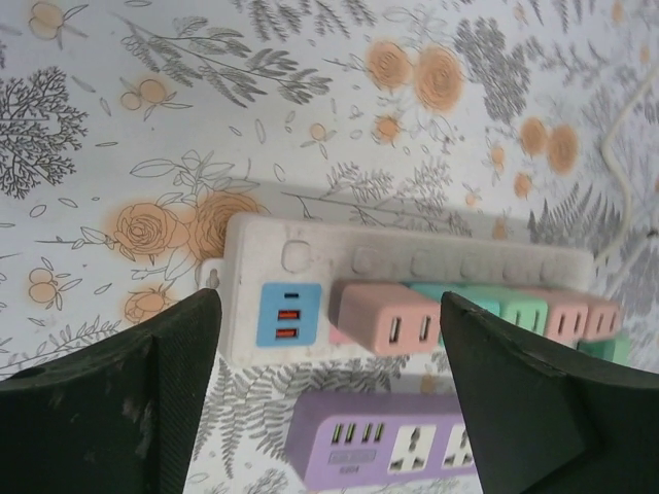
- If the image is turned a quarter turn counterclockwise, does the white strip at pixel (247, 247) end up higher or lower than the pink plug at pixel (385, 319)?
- Lower.
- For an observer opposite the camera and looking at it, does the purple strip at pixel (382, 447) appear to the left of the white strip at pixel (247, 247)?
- Yes.
